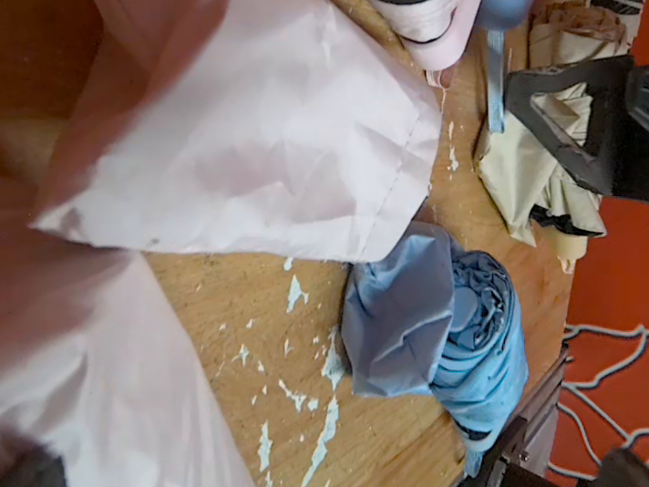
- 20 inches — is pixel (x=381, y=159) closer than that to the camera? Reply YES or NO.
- YES.
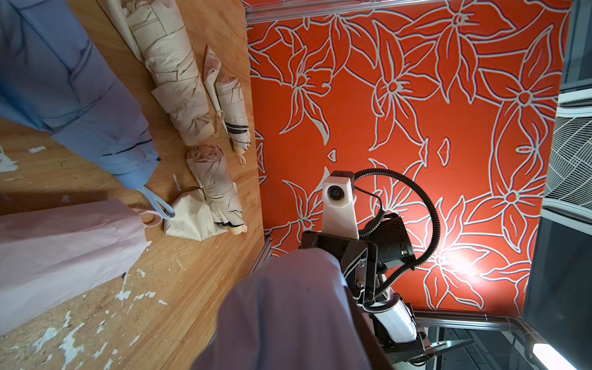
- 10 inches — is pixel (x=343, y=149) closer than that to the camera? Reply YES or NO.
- NO.
